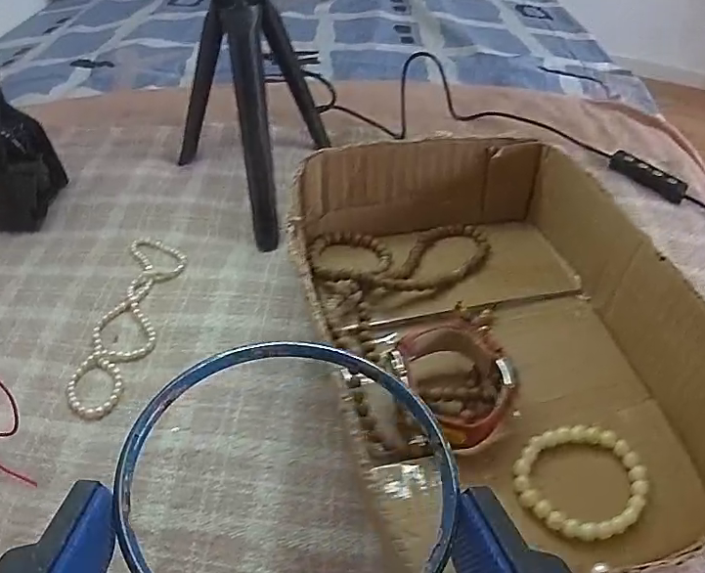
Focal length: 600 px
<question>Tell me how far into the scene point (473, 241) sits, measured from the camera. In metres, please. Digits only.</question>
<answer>0.371</answer>
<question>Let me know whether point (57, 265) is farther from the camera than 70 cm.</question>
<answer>No</answer>
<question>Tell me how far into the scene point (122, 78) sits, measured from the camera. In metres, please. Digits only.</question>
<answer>0.624</answer>
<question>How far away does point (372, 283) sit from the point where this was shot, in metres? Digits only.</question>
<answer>0.318</answer>
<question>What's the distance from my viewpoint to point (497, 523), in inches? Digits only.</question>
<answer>3.8</answer>
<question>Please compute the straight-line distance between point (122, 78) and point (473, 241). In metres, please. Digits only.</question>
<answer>0.468</answer>
